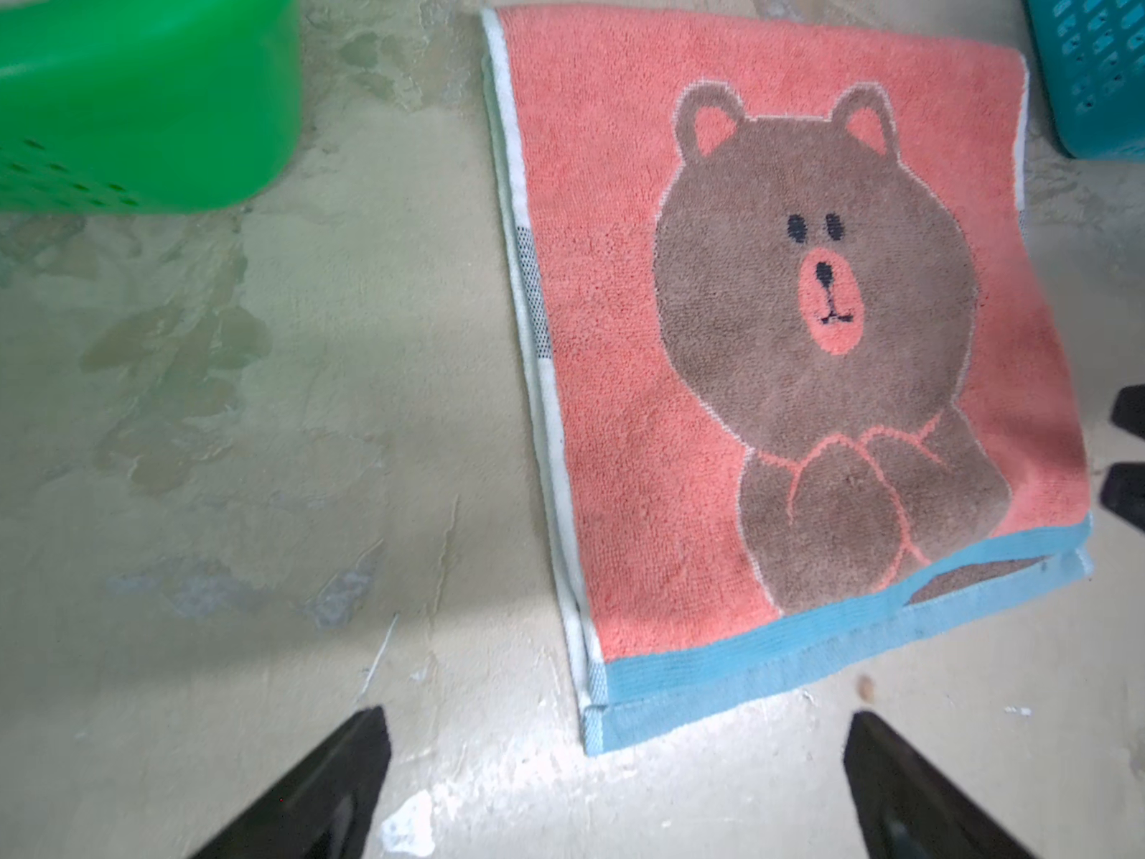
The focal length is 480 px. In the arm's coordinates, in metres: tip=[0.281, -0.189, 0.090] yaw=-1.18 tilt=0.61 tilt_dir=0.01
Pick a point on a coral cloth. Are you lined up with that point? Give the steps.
Coral cloth: at (810, 447)
Going straight down, the gripper lands at: (555, 590)
Gap right in the picture ~ 0.102 m
Gap up in the picture ~ 0.046 m
Picture right, in the arm's axes = (cos(yaw), sin(yaw)) = (cos(-1.18), sin(-1.18)) = (0.381, -0.925)
Picture up, in the arm's axes = (-sin(yaw), cos(yaw)) = (0.925, 0.381)
Move = gap right * picture right + gap up * picture up = 0.102 * (0.381, -0.925) + 0.046 * (0.925, 0.381) = (0.081, -0.077) m
Target = tip + move = (0.281, -0.189) + (0.081, -0.077) = (0.362, -0.266) m
Length of the move = sqrt(0.081**2 + (-0.077)**2) = 0.112 m
Lined up (within 0.02 m)? 0.112 >= 0.02, so no
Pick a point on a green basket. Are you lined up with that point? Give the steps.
Green basket: at (130, 103)
Going straight down, the gripper lands at: (555, 590)
Gap right in the picture ~ -0.095 m
Gap up in the picture ~ 0.108 m
Picture right, in the arm's axes = (cos(yaw), sin(yaw)) = (cos(-1.18), sin(-1.18)) = (0.381, -0.925)
Picture up, in the arm's axes = (-sin(yaw), cos(yaw)) = (0.925, 0.381)
Move = gap right * picture right + gap up * picture up = -0.095 * (0.381, -0.925) + 0.108 * (0.925, 0.381) = (0.064, 0.129) m
Target = tip + move = (0.281, -0.189) + (0.064, 0.129) = (0.345, -0.060) m
Length of the move = sqrt(0.064**2 + 0.129**2) = 0.144 m
Lined up (within 0.02 m)? 0.144 >= 0.02, so no
